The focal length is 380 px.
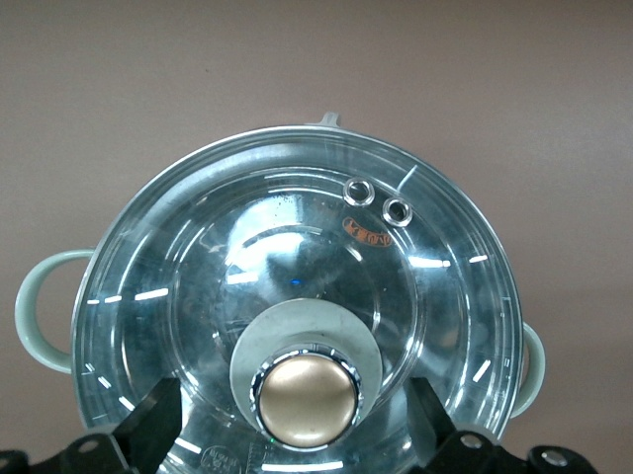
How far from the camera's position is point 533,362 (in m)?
0.230

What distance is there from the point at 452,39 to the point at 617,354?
1.125 ft

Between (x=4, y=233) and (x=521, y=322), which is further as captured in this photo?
(x=4, y=233)

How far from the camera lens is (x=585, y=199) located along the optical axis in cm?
36.4

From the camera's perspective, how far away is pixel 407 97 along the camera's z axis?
34.3 cm

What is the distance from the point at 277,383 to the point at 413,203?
0.109 metres

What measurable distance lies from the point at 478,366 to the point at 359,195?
11.2 centimetres

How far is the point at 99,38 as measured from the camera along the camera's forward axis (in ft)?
1.039

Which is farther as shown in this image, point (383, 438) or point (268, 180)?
point (383, 438)

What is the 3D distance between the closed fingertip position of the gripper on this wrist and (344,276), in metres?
0.067

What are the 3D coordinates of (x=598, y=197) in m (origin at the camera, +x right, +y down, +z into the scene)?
(0.268, -0.042, 0.365)

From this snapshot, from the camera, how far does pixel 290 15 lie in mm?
331

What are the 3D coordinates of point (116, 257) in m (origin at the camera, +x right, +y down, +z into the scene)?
(-0.100, 0.008, 0.188)

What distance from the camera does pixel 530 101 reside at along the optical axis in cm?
35.4

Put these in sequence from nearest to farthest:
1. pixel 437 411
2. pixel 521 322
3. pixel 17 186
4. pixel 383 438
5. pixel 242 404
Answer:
pixel 437 411, pixel 242 404, pixel 521 322, pixel 383 438, pixel 17 186

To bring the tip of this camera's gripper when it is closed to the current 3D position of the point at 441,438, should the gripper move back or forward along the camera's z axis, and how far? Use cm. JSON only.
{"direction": "back", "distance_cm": 5.2}

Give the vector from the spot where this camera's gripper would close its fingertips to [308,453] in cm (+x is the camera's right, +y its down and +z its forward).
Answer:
(0.4, 6.2, 5.9)

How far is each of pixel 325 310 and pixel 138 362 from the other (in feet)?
0.381

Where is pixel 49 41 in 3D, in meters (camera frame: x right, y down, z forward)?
(-0.222, -0.164, 0.313)

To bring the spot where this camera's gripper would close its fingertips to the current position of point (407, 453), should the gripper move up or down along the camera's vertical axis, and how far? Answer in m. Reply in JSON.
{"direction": "down", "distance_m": 0.056}

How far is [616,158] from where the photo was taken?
365 millimetres

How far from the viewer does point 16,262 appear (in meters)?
0.319

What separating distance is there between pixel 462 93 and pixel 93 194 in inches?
13.24

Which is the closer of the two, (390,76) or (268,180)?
(268,180)

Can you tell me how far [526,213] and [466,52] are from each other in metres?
0.159

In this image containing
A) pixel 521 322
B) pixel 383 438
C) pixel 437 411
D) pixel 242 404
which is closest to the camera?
pixel 437 411

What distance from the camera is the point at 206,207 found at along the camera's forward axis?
19.6 cm
